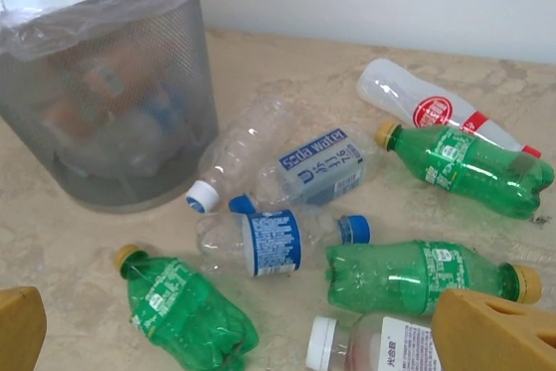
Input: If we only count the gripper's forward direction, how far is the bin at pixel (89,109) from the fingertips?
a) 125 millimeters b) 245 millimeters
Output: b)
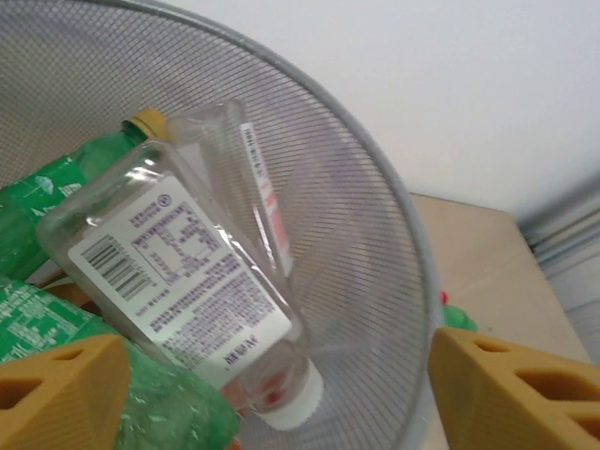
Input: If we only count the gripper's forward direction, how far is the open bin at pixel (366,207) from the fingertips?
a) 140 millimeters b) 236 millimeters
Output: a)
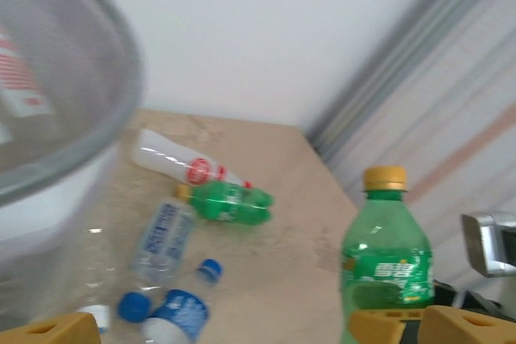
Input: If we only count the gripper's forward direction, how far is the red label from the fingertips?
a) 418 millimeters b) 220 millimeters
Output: a)
